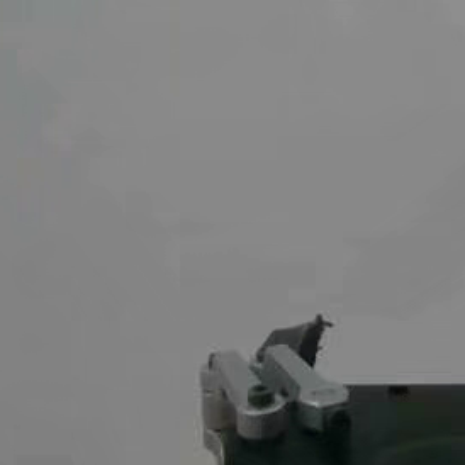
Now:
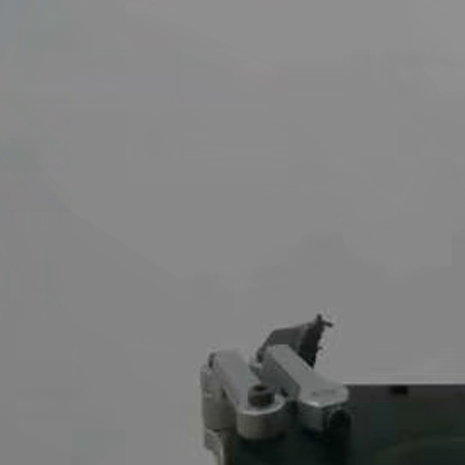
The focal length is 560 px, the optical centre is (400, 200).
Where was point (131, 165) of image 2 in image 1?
[135, 89]
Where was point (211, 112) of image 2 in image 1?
[212, 35]
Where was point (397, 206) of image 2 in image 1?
[400, 128]
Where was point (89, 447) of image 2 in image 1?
[110, 360]
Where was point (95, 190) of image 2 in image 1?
[101, 115]
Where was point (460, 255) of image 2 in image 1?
[462, 176]
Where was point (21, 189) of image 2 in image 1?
[27, 114]
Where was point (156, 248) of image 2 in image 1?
[164, 172]
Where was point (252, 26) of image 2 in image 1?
out of view
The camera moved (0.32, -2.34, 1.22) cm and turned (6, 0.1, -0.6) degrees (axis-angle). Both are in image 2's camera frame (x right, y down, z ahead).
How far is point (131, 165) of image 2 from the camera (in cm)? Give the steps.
Match in image 1: (135, 89)
Lens distortion: small
Corrected for the turn = (135, 89) rotated by (-6, -0.1, 0.6) degrees = (139, 146)
Shift in y = 146 - 165 = -19 px
Pixels from centre = 146 - 200 = -54 px
Depth = (focal length * move down - pixels from centre * move ahead) / shift = (560 * (-2.34) - (-54) * 1.22) / (-19) = (-1310.4 - (-65.88)) / (-19) = -1244.52 / (-19) = 65.5 cm
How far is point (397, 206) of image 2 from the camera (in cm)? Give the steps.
Match in image 1: (400, 128)
Lens distortion: small
Corrected for the turn = (400, 128) rotated by (-6, -0.1, 0.6) degrees = (399, 187)
Shift in y = 187 - 206 = -19 px
Pixels from centre = 187 - 200 = -13 px
Depth = (focal length * move down - pixels from centre * move ahead) / shift = (560 * (-2.34) - (-13) * 1.22) / (-19) = (-1310.4 - (-15.86)) / (-19) = -1294.54 / (-19) = 68.1 cm
